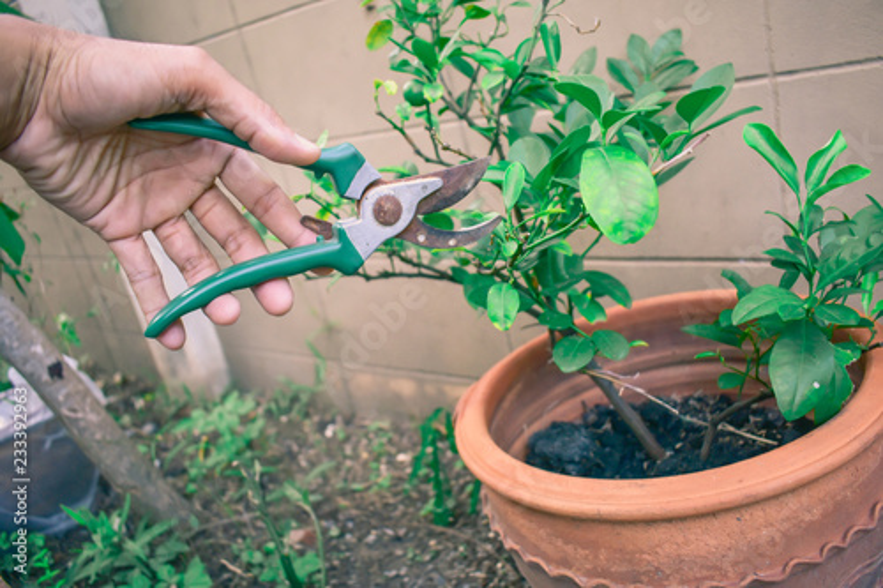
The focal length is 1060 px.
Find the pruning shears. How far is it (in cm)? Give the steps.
Location: (334, 237)
Endpoints: (147, 325), (500, 219)
Size in the image = √((500 - 147)² + (325 - 219)²) = 369 px
True size ≈ 19.7 cm
Depth = focal length · true size / size in the image = 1060 · 19.7 / 369 = 56.6 cm
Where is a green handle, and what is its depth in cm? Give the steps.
Location: (211, 129)
Endpoints: (131, 120), (361, 170)
Size in the image = √((361 - 131)² + (170 - 120)²) = 235 px
True size ≈ 12.7 cm
Depth = focal length · true size / size in the image = 1060 · 12.7 / 235 = 57.3 cm
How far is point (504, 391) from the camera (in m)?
0.655
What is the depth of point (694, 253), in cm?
74.3
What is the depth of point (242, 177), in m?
0.657
